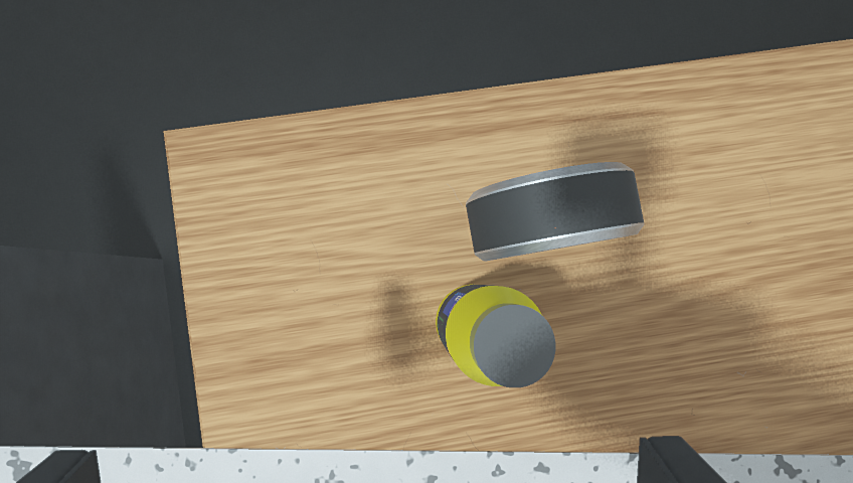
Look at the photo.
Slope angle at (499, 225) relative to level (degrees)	50
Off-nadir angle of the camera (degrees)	4
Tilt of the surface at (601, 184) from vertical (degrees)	71
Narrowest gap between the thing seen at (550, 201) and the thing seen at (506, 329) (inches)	0.5
